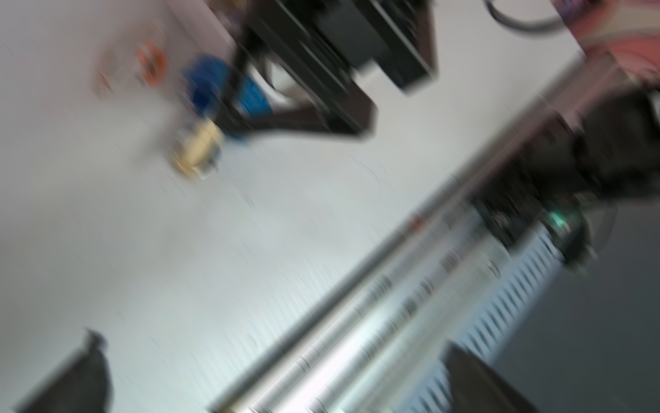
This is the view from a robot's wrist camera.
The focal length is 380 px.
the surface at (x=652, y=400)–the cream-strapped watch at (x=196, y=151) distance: 21.8 inches
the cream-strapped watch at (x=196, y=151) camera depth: 9.9 inches
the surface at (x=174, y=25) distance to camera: 12.1 inches
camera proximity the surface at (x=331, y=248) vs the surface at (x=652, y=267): the surface at (x=331, y=248)
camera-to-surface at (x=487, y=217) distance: 17.2 inches
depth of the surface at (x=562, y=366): 17.7 inches
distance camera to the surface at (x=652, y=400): 19.9 inches
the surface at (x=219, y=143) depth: 12.3 inches
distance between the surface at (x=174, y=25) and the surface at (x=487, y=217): 14.2 inches
